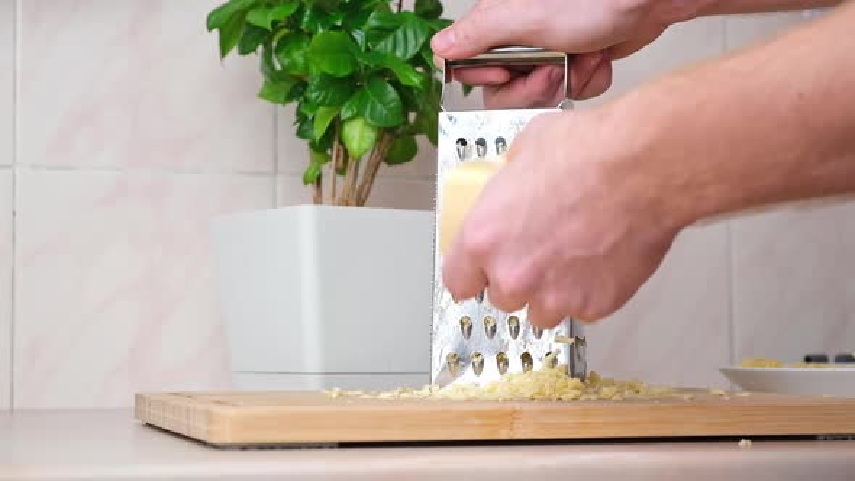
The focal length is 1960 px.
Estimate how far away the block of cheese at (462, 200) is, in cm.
99.5
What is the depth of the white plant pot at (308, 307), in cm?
137.2
